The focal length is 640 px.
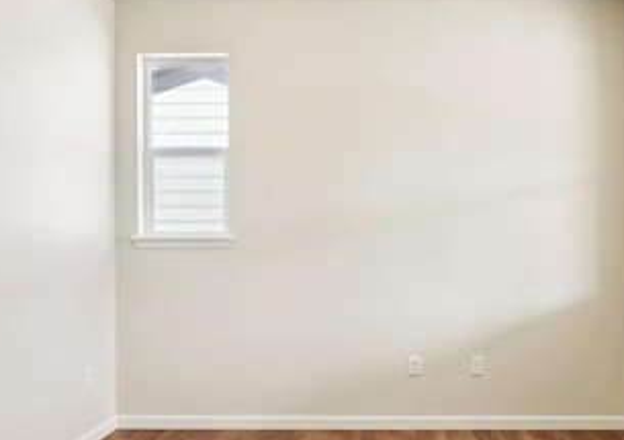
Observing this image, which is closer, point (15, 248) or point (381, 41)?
point (15, 248)

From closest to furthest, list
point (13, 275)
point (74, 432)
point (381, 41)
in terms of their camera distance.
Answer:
point (13, 275) < point (74, 432) < point (381, 41)

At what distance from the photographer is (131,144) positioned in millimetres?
4262

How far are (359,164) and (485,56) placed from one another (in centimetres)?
106

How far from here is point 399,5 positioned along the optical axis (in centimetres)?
416

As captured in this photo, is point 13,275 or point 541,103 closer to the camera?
point 13,275

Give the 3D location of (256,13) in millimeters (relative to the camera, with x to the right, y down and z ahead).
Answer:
(-332, -1289, 4226)

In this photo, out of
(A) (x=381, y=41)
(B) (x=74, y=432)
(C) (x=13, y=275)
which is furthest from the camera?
(A) (x=381, y=41)

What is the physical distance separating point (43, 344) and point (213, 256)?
48.0 inches

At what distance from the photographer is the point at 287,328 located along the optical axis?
405 cm

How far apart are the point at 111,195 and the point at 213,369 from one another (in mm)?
1275

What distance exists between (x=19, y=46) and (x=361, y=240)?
2105 mm

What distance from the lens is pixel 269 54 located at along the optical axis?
4.20m

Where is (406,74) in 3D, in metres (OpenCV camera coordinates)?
(0.61, -0.91, 4.12)

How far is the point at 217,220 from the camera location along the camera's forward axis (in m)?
4.22

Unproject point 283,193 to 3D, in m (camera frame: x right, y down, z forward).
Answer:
(-0.17, -0.16, 4.11)

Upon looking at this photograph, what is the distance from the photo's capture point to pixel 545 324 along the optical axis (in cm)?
391

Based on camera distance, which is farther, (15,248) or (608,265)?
(608,265)

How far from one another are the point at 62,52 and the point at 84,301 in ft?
4.42

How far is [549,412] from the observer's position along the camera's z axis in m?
3.87

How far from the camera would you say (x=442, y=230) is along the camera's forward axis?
4.02m

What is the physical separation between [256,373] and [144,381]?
729 millimetres

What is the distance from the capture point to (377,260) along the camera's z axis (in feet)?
13.2
